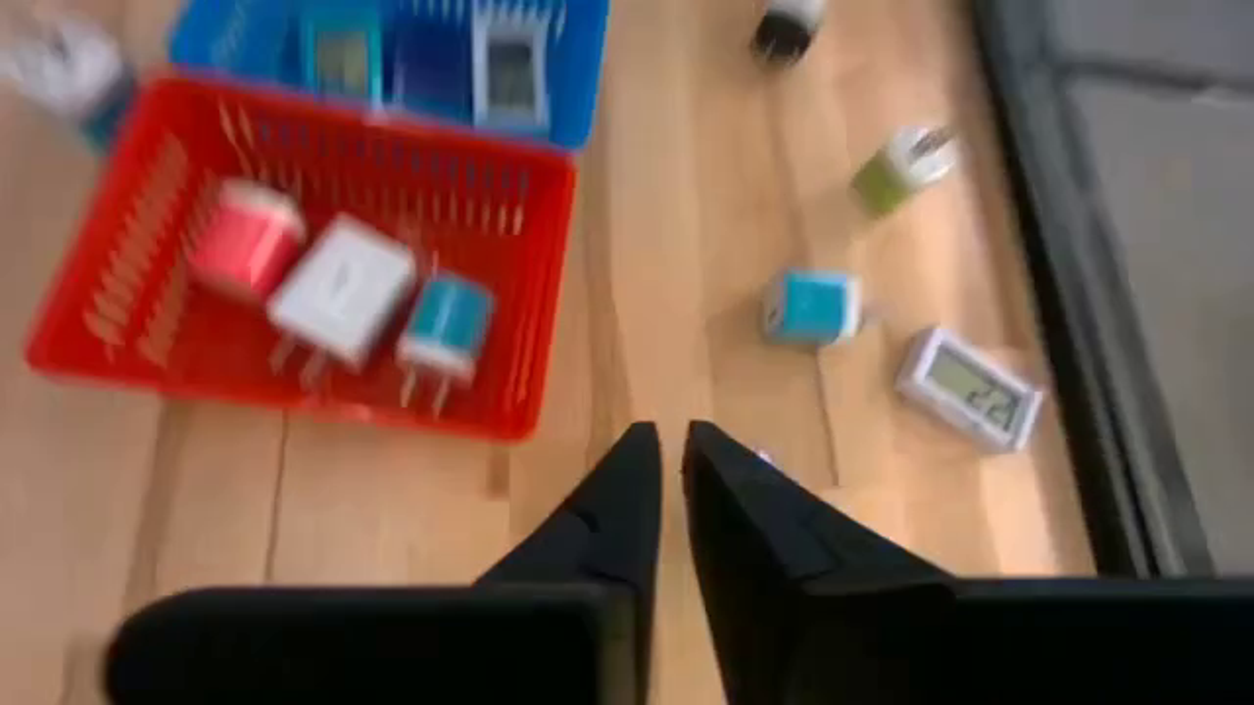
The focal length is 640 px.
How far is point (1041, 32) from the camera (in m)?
0.39
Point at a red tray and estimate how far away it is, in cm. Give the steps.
Location: (142, 331)
Endpoints: (88, 220), (555, 301)
Span in pixels = √((555 − 88)² + (301 − 220)²) = 474 px
Physical span ≈ 14.9 cm
Depth = focal length × physical span / span in pixels = 640 × 14.9 / 474 = 20.1 cm
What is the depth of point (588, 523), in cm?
7.0
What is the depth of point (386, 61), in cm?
29.6
